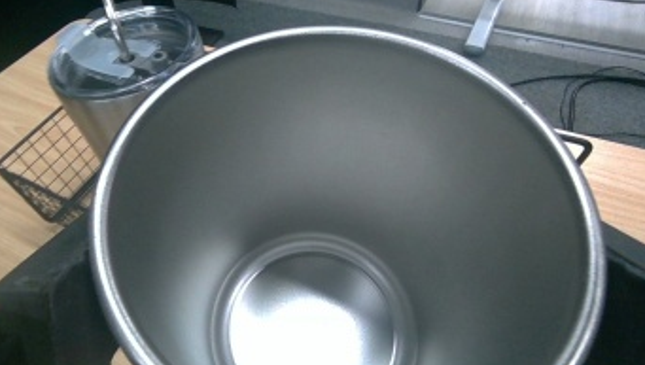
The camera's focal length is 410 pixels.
Query: Now find how far the point at x=551, y=8 is from the open stainless steel cup at pixel x=347, y=239. A rough figure will do. Use a full sentence.
Result: The distance of the open stainless steel cup at pixel x=347, y=239 from the point at x=551, y=8 is about 1963 millimeters.
Query: What is the distance between the point at x=52, y=152 and the point at x=608, y=40, measured point to point? A rough figure will do. Use a full sentence.
Result: A string stretched from the point at x=52, y=152 to the point at x=608, y=40 would measure 1821 millimeters.
Query: i need the depth for the open stainless steel cup at pixel x=347, y=239
A rough figure will do. Use a full sentence.
Result: The open stainless steel cup at pixel x=347, y=239 lies at roughly 114 millimeters from the camera.
Query: The point at x=604, y=118 closer than the point at x=608, y=40?
Result: yes
Query: What is the depth value of the point at x=560, y=218? A rough figure will do. Use a full sentence.
Result: From the viewpoint of this photo, the point at x=560, y=218 is 73 millimeters away.
Query: The point at x=52, y=152 — depth? A rough figure will do. Use a full sentence.
Result: Relative to the camera, the point at x=52, y=152 sits at a depth of 404 millimeters.
Query: whats closer to the camera the point at x=551, y=8 or the point at x=360, y=239
Use a full sentence.
Result: From the camera's viewpoint, the closer of the point at x=551, y=8 and the point at x=360, y=239 is the point at x=360, y=239.
Query: From the camera, how far is the point at x=258, y=2? A rough figure will do. Use a full sentence.
Result: The distance from the camera to the point at x=258, y=2 is 1773 millimeters.
